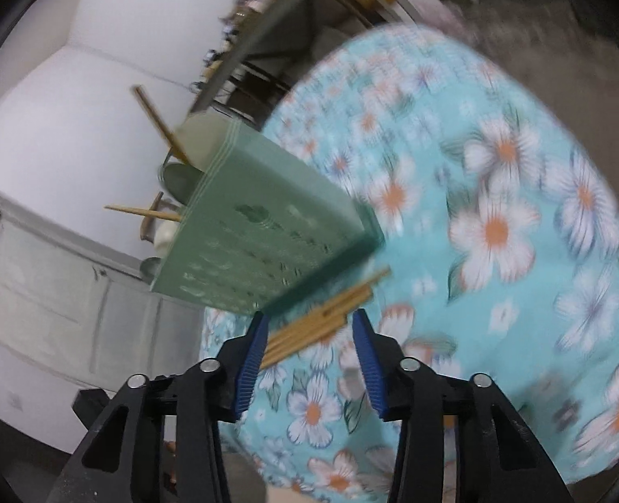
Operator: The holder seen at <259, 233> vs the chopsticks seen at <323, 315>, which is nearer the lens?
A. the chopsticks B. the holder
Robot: B.
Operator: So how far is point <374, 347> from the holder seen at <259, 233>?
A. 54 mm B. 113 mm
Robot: B.
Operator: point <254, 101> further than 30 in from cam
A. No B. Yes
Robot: B.
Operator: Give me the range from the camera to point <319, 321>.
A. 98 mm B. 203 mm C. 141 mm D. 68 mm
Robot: B.
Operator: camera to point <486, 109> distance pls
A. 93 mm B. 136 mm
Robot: B.
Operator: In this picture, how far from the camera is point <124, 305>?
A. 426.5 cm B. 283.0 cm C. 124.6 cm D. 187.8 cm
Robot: C.
